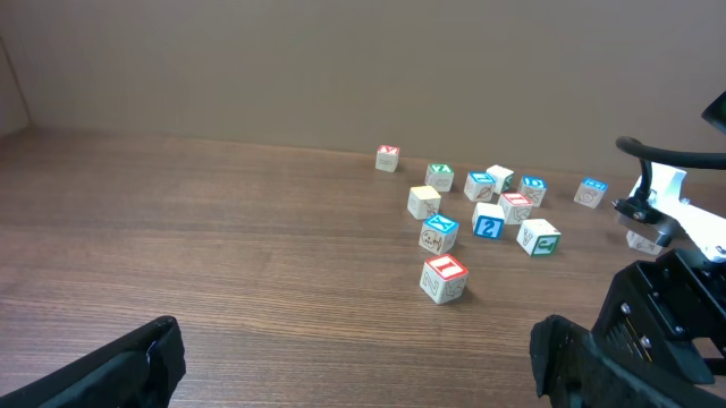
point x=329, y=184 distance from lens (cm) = 51.7
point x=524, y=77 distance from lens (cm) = 55.8
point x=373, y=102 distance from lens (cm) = 58.1
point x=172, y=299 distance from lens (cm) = 31.2
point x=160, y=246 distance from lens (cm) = 36.9
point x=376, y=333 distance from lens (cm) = 30.4
